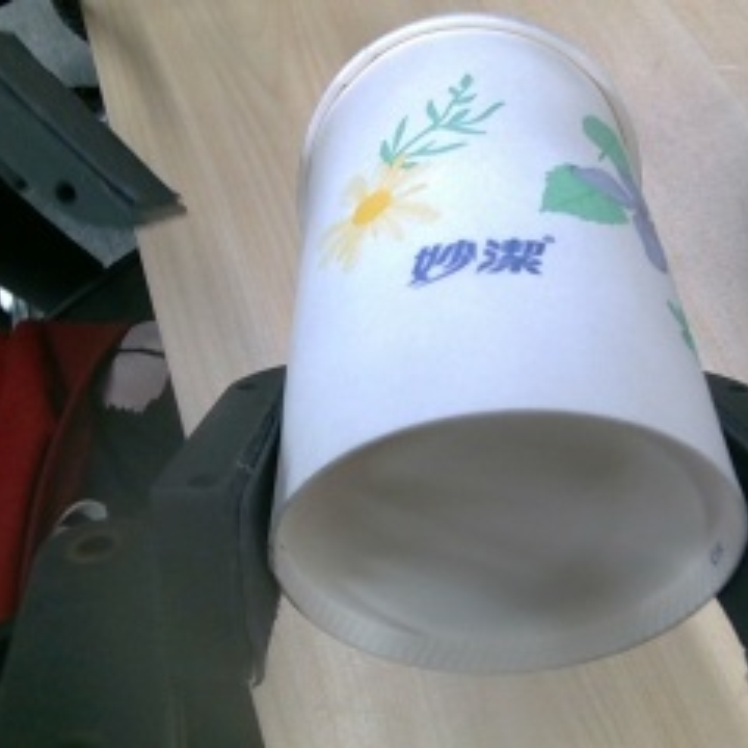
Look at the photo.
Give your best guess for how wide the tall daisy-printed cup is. About 4.1 centimetres
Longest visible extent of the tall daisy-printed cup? About 8.7 centimetres
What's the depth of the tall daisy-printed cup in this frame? About 6.5 centimetres
